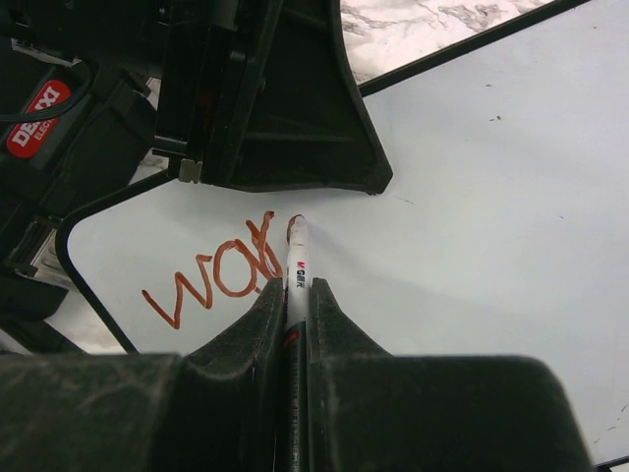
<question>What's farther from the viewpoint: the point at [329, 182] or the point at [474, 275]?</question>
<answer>The point at [474, 275]</answer>
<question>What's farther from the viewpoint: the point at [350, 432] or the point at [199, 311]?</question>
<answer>The point at [199, 311]</answer>
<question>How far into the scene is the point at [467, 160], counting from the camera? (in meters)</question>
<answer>0.180 m</answer>
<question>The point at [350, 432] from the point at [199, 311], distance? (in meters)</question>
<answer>0.185 m</answer>
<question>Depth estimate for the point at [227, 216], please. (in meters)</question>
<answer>0.187 m</answer>
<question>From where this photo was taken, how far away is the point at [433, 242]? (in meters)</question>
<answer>0.193 m</answer>
